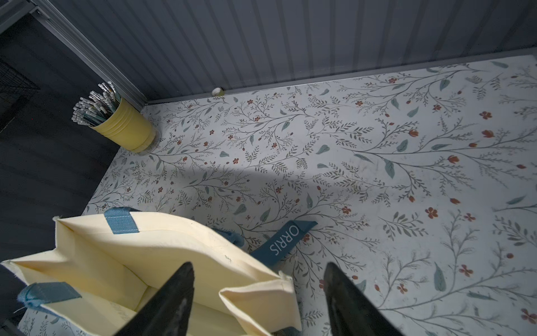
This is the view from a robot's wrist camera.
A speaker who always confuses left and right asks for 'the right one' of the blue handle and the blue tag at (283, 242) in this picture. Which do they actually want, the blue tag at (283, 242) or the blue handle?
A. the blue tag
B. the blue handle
B. the blue handle

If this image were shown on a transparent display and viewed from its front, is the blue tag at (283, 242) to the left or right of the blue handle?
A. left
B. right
B. right

